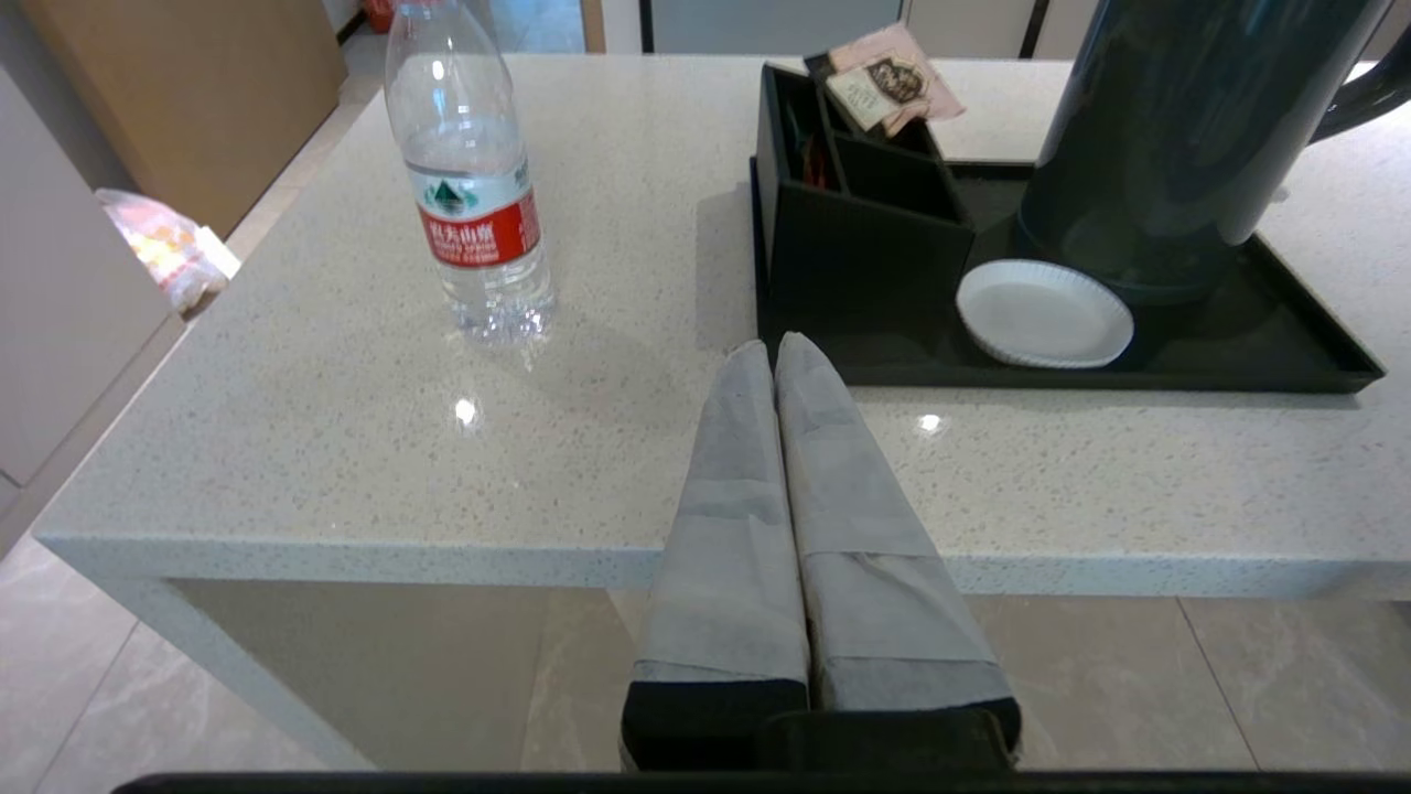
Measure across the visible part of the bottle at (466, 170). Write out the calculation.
Physical size: about 5.8 cm
Endpoints: (412, 182), (526, 158)
Size in the image = sqrt((526 - 412)^2 + (182 - 158)^2) = 116 px
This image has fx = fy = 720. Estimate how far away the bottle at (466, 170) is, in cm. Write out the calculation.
Distance = focal length * physical size / size in the image = 720 * 5.8 / 116 = 36.0 cm
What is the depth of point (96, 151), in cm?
175.7
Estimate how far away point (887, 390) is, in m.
0.421
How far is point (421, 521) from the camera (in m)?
0.360
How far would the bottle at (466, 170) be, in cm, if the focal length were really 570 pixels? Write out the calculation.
Distance = focal length * physical size / size in the image = 570 * 5.8 / 116 = 28.5 cm
